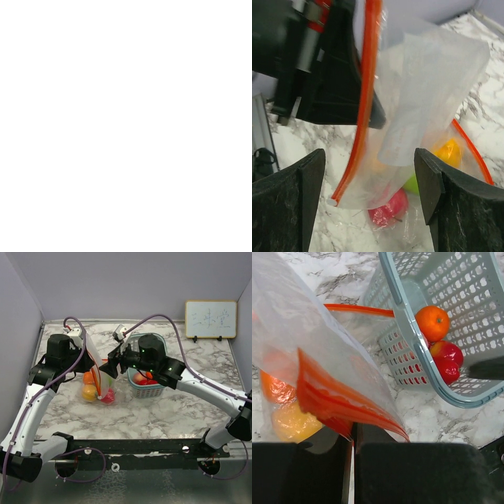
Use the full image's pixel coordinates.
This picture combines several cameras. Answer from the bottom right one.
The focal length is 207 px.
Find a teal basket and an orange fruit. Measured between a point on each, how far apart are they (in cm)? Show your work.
Teal basket: pixel (406, 330), depth ≈ 29.1 cm
Orange fruit: pixel (432, 323), depth ≈ 41.2 cm
Gap across the image ≈ 8.9 cm
Depth gap = 41.2 - 29.1 = 12.1 cm
Straight-line distance = √(gap across the image² + depth gap²) = √(8.9² + 12.1²) = 15.0 cm
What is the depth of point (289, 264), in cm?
39.4
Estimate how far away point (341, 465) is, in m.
0.061
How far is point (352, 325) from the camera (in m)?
0.424
